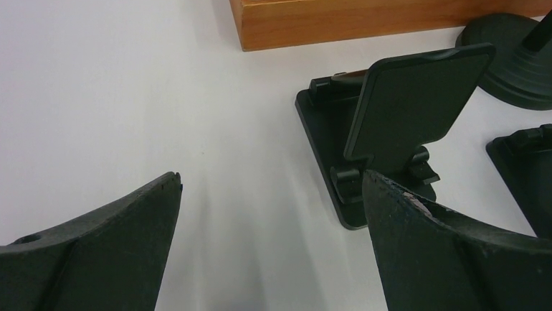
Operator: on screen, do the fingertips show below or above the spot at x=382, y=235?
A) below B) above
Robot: B)
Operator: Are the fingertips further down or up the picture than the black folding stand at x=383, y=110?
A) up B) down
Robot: B)
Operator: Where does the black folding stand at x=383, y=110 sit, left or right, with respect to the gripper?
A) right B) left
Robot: A)
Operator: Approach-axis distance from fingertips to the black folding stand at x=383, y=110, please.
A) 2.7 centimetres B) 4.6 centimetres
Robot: A)
